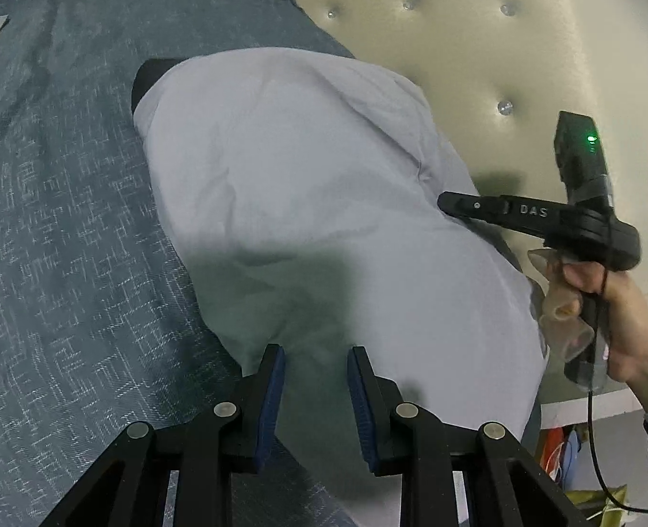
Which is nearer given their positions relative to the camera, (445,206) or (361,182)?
(361,182)

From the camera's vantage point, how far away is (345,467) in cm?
10.3

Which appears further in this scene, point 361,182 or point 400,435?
point 361,182

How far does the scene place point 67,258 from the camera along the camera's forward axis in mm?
147

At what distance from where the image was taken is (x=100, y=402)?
0.429ft

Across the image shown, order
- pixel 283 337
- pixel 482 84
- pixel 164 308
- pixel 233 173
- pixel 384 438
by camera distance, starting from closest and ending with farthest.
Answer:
1. pixel 384 438
2. pixel 283 337
3. pixel 233 173
4. pixel 164 308
5. pixel 482 84

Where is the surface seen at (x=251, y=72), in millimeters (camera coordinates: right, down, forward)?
(-46, -124, 157)

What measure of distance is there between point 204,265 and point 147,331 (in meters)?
0.076

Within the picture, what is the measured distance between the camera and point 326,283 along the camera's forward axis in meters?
0.131

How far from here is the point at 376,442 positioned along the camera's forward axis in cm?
6.6

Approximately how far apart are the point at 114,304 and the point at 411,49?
0.448 meters

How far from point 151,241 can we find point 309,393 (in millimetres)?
154

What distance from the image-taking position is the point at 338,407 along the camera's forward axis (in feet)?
0.362

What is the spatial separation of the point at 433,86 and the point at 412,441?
16.14 inches

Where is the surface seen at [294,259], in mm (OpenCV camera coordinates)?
(-14, -2, 135)

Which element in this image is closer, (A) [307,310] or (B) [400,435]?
(B) [400,435]

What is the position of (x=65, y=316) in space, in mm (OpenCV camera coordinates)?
(-170, 33, 136)

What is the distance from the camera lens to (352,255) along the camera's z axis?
0.140 meters

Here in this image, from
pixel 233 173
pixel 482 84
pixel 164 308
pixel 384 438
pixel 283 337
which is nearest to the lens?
pixel 384 438

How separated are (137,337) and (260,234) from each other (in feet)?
0.368

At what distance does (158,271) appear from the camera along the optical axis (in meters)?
0.181

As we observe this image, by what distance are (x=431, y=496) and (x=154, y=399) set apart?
17.3 cm

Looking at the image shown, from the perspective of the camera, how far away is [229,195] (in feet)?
0.464
